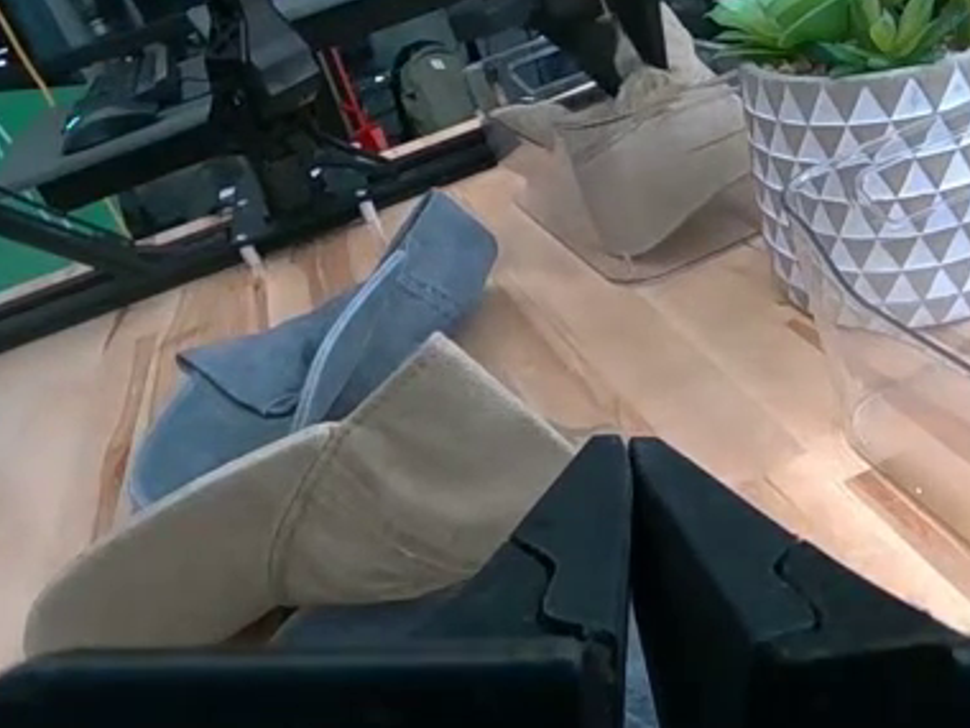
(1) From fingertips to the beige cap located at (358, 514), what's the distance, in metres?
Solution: I'd put it at 0.162 metres.
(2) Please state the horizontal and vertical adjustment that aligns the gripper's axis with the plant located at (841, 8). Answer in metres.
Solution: The alignment correction needed for the plant located at (841, 8) in gripper coordinates is 0.109 metres to the right and 0.059 metres up.
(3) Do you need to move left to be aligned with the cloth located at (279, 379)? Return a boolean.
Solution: true
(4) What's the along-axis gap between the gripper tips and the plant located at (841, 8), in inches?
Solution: 10.9 inches or so.
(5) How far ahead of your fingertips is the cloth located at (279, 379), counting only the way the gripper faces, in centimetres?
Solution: About 34.8 centimetres, forward only.
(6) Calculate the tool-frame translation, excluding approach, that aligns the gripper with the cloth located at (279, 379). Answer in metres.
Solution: Move 0.173 metres to the left and 0.144 metres down.
